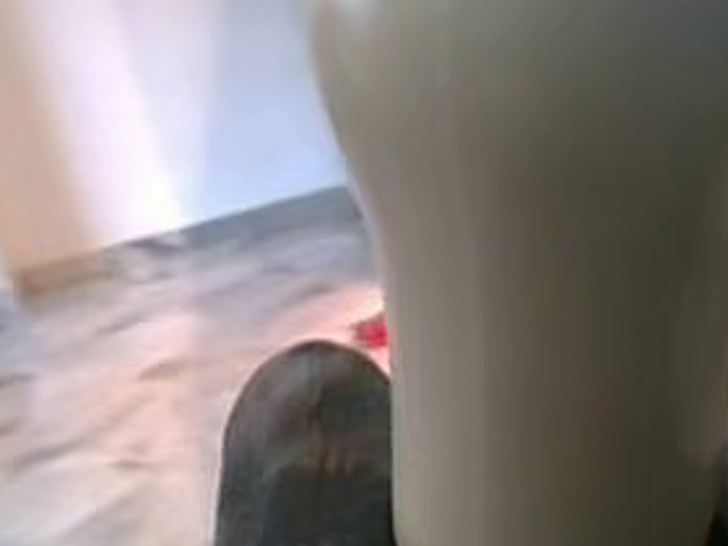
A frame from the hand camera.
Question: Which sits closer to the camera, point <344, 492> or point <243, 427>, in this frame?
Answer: point <344, 492>

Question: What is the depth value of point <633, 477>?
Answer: 58 mm

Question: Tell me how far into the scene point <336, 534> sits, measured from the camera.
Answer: 67 mm

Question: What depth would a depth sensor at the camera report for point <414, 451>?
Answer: 61 mm

